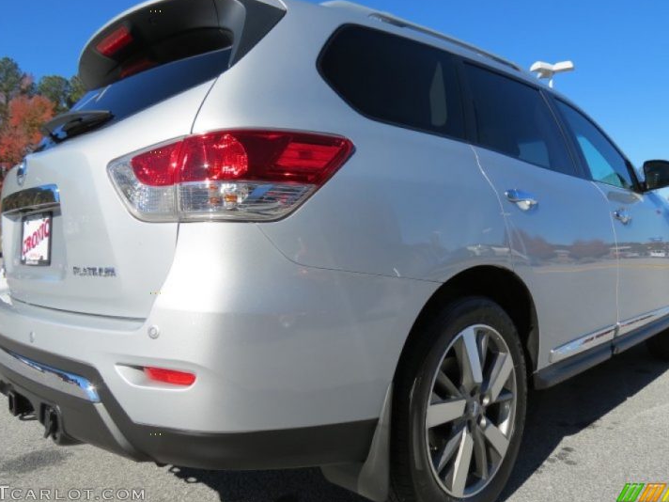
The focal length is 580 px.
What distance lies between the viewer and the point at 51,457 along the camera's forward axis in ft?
9.30

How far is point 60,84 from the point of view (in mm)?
51545

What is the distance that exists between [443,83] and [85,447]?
247 cm

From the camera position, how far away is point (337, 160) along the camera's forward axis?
5.73 feet

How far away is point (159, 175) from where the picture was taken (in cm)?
168

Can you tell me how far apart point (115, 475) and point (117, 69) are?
1807 mm

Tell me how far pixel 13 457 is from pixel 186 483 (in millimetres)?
965

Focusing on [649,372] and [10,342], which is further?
[649,372]

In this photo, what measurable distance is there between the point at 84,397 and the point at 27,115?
4269 centimetres

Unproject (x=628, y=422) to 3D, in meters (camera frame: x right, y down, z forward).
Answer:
(1.67, 0.97, 3.30)

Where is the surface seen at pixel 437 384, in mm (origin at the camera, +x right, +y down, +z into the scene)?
(376, 489, 2122)

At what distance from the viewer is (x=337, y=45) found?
201cm

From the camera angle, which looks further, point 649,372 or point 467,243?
point 649,372

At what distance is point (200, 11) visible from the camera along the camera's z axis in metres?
2.06

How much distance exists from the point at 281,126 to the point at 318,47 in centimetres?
41

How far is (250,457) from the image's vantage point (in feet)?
5.37

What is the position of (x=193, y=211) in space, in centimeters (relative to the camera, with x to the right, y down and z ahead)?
(-39, -11, 161)

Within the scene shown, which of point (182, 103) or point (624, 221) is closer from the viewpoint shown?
point (182, 103)

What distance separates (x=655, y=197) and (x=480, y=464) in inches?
114

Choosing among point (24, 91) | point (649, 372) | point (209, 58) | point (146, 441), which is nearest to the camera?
point (146, 441)

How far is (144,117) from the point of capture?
179 cm

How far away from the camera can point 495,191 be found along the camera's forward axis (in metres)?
2.30

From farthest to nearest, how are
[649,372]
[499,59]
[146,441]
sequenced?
[649,372]
[499,59]
[146,441]
